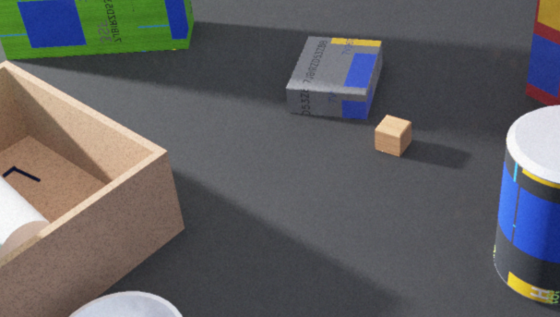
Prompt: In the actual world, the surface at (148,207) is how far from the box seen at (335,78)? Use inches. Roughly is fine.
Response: 8

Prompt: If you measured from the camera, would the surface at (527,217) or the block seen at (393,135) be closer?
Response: surface at (527,217)

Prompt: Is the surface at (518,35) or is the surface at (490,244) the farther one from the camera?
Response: surface at (518,35)

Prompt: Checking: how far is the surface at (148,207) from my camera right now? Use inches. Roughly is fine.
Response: 22

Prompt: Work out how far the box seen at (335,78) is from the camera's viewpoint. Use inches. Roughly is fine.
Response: 27

